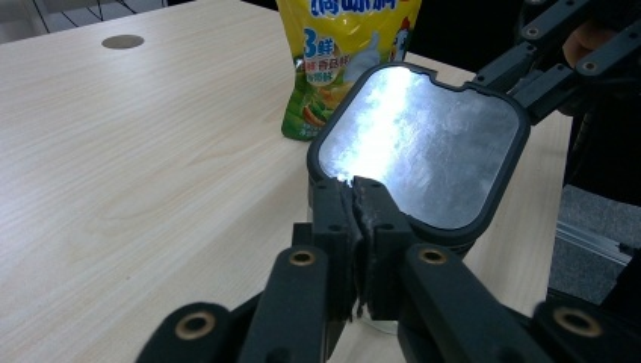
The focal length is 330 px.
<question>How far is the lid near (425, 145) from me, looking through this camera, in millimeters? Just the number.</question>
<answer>137</answer>
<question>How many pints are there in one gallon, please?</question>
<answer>Eight pints</answer>
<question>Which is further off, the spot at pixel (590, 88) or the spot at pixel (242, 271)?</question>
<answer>spot at pixel (242, 271)</answer>
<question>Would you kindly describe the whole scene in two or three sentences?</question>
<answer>A black gripper reaches in from the bottom of the view over a light wood-grain table. In front of it is a rounded rectangular object with a black rim and a shiny grey surface, with another black jointed arm at the upper right. A yellow and green printed bag stands behind it.</answer>
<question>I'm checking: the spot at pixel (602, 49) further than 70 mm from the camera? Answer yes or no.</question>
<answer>yes</answer>
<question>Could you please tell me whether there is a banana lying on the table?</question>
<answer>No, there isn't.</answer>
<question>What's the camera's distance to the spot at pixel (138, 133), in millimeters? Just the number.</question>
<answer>287</answer>
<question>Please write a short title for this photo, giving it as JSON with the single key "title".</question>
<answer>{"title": "Robot Gripper at Work on a Tabletop"}</answer>
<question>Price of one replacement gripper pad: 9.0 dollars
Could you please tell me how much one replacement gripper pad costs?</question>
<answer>One replacement gripper pad costs 9.0 dollars.</answer>
